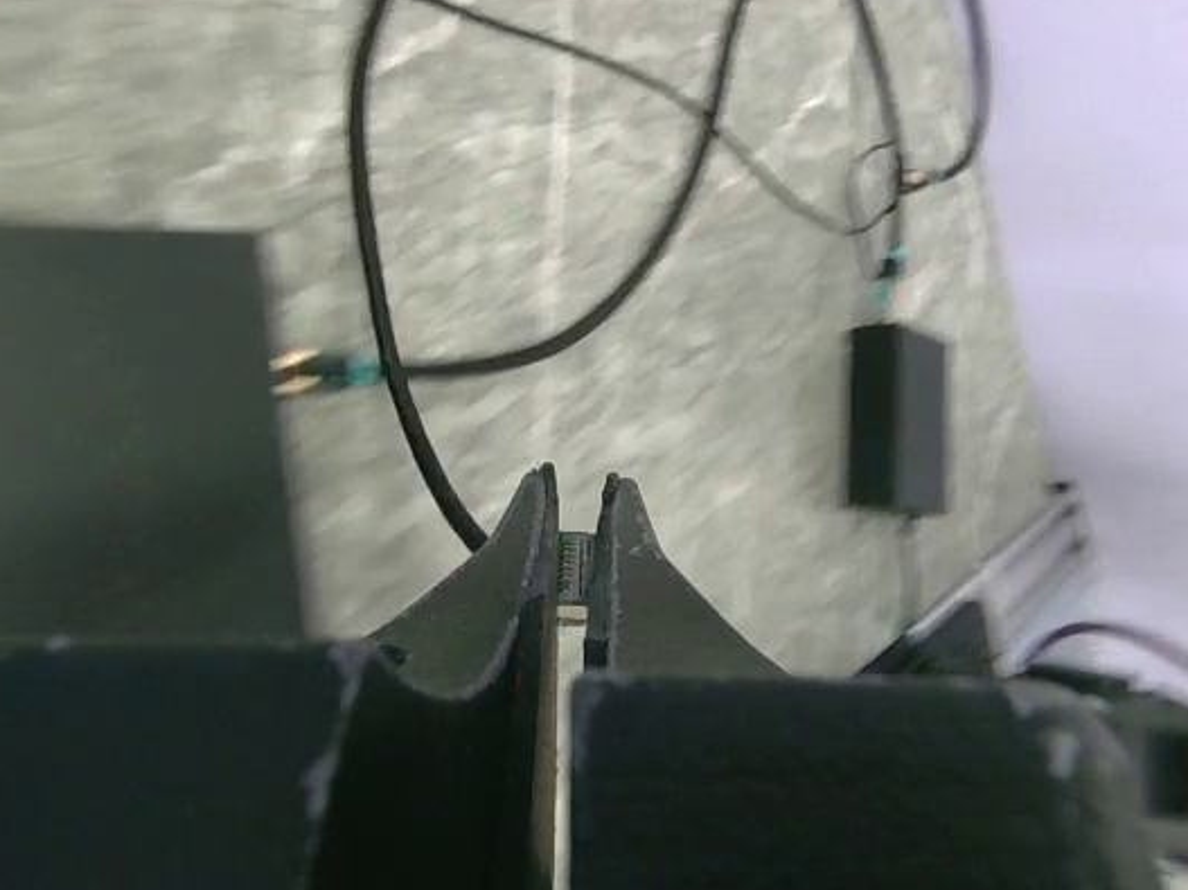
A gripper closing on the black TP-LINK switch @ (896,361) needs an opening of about 5.9 centimeters.
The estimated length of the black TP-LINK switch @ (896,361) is 10.5 centimeters.
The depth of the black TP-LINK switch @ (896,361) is 48.9 centimeters.
